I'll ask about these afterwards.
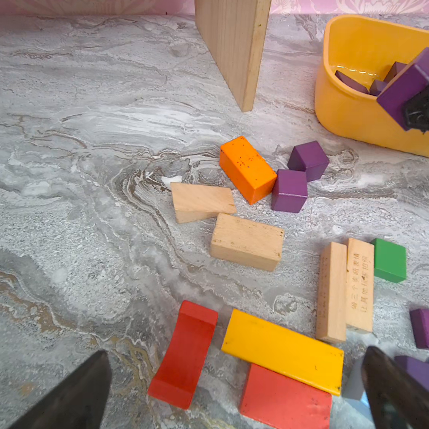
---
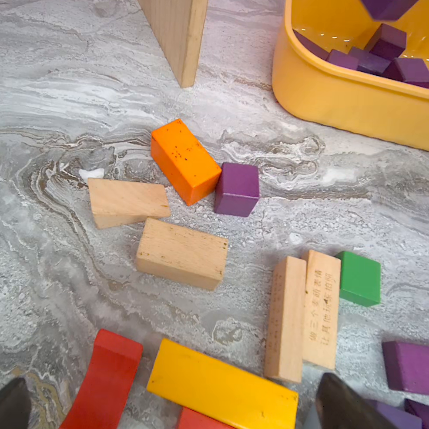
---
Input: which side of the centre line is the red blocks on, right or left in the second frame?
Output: left
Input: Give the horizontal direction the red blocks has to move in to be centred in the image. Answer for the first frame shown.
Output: left
